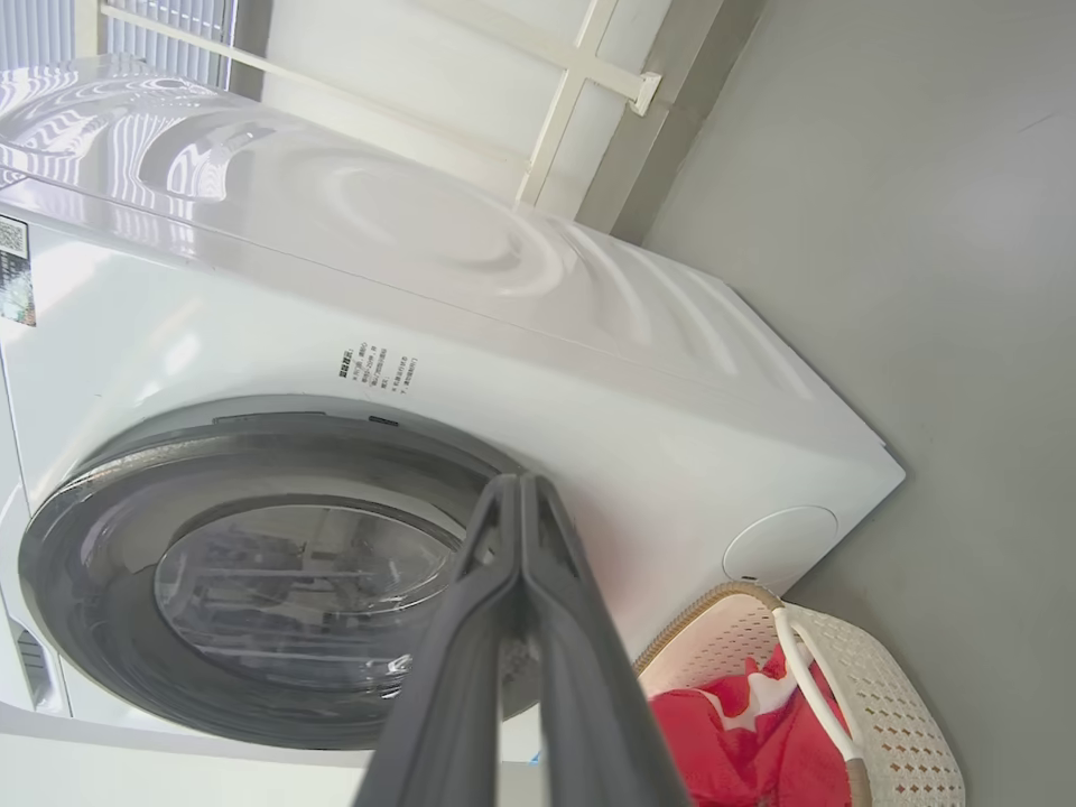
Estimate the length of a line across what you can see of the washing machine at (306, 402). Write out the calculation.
True size ~ 66.0 cm
Endpoints: (184, 734), (397, 158)
Size in pixels = sqrt((397 - 184)**2 + (734 - 158)**2) = 614 px
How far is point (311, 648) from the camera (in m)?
0.590
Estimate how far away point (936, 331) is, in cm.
49.3
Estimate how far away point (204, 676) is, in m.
0.553
